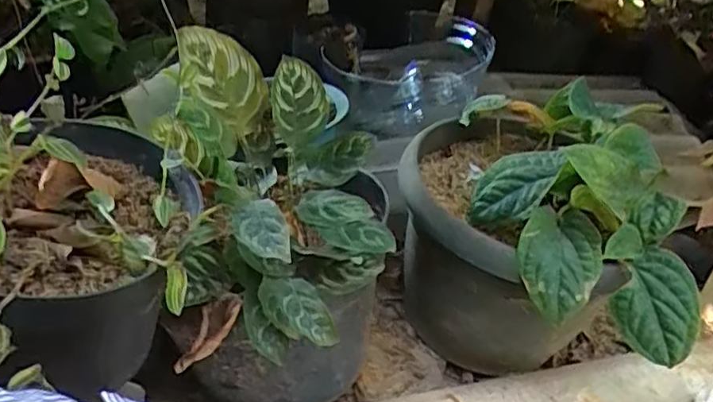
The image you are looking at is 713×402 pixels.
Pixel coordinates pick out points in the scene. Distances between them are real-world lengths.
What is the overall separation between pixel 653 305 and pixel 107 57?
0.697 metres

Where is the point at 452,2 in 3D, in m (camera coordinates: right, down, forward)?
(0.198, -0.411, 1.311)

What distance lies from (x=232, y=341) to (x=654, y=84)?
957mm

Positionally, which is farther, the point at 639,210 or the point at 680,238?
the point at 680,238

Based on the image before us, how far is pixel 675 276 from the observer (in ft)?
1.571

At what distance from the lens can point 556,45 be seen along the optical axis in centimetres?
123.3

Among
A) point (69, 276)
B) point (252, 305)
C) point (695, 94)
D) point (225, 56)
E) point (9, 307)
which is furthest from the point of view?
point (695, 94)

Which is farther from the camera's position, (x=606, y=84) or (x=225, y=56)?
(x=606, y=84)

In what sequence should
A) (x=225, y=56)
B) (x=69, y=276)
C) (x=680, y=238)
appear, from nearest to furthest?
(x=69, y=276) < (x=225, y=56) < (x=680, y=238)

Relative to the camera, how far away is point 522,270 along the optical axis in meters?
0.490

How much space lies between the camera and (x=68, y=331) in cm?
31.6

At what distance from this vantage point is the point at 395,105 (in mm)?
976

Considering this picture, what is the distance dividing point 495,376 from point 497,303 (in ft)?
0.372

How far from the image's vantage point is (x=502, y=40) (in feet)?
4.474

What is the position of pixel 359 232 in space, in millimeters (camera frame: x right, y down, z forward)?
(2, 21, 427)

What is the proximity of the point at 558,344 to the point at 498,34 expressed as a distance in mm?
943

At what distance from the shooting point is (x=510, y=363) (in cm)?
60.2

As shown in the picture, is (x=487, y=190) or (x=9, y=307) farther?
(x=487, y=190)

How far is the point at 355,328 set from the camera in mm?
509

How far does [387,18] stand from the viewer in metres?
1.146

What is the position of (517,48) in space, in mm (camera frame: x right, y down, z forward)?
(343, -325, 1353)

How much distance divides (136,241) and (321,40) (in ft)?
2.475

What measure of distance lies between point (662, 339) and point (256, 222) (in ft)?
1.039
